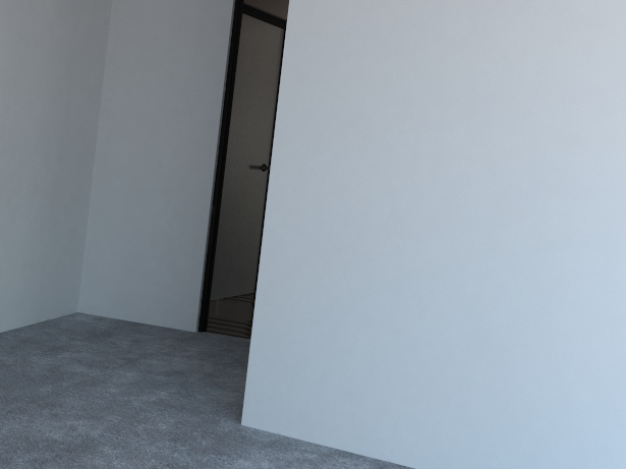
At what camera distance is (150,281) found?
5330 millimetres

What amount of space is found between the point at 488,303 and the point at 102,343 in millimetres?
2333

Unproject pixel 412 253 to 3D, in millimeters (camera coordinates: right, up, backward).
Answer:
(368, -70, -3303)

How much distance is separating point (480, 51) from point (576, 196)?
2.04 ft

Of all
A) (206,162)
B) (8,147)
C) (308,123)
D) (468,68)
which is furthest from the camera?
(206,162)

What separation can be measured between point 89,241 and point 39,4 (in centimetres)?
148

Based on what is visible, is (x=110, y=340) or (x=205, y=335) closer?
(x=110, y=340)

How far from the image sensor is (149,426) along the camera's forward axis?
3479mm

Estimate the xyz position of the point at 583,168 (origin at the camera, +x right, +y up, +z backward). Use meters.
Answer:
(0.93, 0.23, -3.03)

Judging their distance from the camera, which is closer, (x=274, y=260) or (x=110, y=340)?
(x=274, y=260)

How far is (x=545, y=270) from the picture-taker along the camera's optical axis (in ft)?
10.2

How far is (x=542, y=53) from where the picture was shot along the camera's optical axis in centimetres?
308

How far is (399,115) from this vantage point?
330cm

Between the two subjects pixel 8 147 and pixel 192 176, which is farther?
pixel 192 176

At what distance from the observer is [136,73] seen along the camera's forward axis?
17.3 feet

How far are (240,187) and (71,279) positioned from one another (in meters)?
1.58

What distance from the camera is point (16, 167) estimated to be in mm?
4643

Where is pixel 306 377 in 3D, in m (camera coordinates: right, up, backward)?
(-0.02, -0.55, -3.50)

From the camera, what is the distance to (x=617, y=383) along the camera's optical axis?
3018 millimetres

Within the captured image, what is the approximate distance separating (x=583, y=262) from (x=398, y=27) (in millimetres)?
1088

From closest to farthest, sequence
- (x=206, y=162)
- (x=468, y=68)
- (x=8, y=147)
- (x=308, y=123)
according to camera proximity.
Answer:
(x=468, y=68), (x=308, y=123), (x=8, y=147), (x=206, y=162)

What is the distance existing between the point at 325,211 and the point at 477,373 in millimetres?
829

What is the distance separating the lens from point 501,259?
3.17 m
